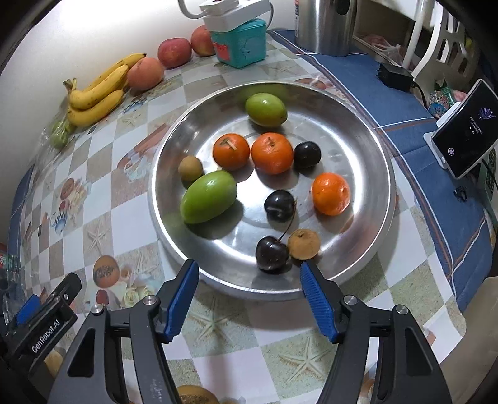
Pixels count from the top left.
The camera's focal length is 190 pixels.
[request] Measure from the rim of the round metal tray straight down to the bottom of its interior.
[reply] 32 mm
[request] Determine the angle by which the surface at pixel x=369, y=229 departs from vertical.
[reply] 24°
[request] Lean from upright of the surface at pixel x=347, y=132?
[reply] 36°
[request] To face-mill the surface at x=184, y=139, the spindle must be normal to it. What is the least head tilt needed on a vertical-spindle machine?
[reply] 56°
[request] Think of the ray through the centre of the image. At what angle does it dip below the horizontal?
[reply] 68°
